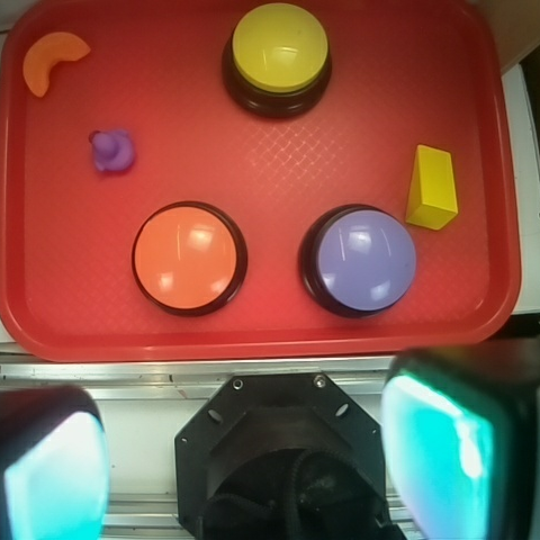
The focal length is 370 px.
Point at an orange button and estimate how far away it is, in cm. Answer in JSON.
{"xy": [188, 255], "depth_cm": 25.1}
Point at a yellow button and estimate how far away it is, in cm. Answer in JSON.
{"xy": [280, 52], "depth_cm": 26.4}
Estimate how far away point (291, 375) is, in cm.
26.6
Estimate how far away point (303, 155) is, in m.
0.291
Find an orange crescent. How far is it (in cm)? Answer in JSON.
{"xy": [51, 59], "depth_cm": 28.1}
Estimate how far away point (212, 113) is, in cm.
29.2
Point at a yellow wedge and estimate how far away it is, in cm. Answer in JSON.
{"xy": [433, 186], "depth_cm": 27.5}
